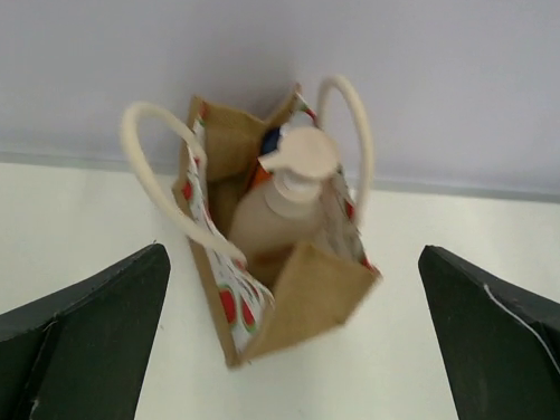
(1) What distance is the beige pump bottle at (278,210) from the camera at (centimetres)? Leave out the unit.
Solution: 36.8
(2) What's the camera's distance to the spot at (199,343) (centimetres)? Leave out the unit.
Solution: 44.2
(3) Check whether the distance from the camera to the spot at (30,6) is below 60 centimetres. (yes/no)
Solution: Yes.
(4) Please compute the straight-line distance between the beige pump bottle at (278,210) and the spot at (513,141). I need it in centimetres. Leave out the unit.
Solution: 38.4
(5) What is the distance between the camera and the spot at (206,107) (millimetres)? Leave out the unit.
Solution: 399
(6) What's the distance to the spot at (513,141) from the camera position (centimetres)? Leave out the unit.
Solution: 56.7
